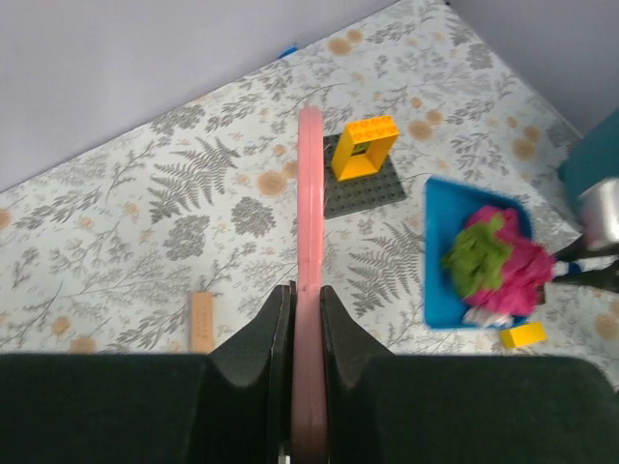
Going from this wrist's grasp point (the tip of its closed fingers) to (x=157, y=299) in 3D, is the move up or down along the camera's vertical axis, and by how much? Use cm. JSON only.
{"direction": "down", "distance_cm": 6.4}

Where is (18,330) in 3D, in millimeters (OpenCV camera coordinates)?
(-341, 115, 485)

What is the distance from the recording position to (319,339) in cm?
10.4

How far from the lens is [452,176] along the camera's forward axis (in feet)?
2.144

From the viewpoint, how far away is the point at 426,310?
33.0 centimetres

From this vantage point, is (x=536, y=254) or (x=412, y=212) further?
(x=412, y=212)

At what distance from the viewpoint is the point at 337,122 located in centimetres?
65.7

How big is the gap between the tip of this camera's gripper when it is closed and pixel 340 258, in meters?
0.430

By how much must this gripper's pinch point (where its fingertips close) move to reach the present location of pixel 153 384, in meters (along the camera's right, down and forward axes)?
(-0.012, -0.008, -0.116)

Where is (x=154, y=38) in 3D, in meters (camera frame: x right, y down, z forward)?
(-0.186, -0.233, 0.500)

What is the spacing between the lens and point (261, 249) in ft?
1.852

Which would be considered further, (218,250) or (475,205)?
(218,250)

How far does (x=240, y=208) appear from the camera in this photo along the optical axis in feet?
1.905

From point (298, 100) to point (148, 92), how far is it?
22.3 cm

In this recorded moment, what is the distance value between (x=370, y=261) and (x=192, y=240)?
24.4 centimetres

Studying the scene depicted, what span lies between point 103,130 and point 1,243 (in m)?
0.191

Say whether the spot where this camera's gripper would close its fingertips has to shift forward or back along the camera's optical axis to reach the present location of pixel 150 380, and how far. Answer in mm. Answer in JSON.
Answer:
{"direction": "back", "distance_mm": 116}

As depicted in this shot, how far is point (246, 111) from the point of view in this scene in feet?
2.100

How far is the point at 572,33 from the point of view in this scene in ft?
2.296

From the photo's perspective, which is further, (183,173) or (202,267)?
(183,173)

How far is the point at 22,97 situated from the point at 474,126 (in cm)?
63.9

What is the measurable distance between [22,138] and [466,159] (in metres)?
0.621

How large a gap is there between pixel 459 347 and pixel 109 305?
1.496ft

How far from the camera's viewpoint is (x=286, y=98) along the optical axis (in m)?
0.660

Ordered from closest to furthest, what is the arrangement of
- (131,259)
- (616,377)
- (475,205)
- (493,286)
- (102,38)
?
(493,286)
(475,205)
(102,38)
(131,259)
(616,377)

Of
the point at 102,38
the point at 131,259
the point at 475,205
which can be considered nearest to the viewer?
the point at 475,205

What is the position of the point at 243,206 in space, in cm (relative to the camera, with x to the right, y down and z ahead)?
(-9.2, -3.6, 58.3)
